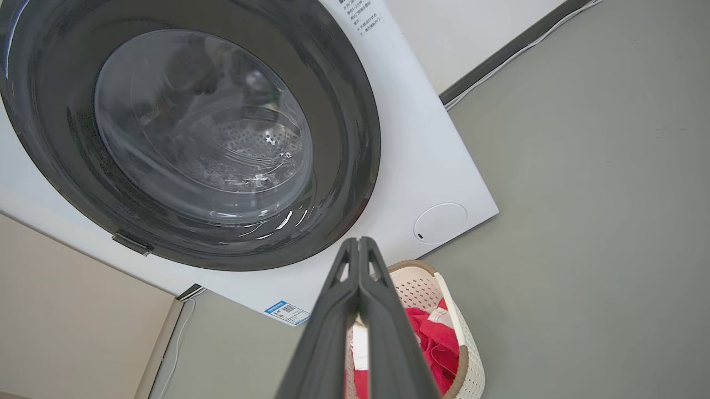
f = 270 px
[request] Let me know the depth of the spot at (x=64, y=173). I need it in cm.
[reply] about 40.4 centimetres
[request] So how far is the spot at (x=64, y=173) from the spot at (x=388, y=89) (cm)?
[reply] about 50.9 centimetres
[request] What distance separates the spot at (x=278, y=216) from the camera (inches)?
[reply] about 20.7 inches
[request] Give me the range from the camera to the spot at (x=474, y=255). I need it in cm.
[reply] about 59.9 centimetres
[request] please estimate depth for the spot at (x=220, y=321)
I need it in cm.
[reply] about 118.5 centimetres
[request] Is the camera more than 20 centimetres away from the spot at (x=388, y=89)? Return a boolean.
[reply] true
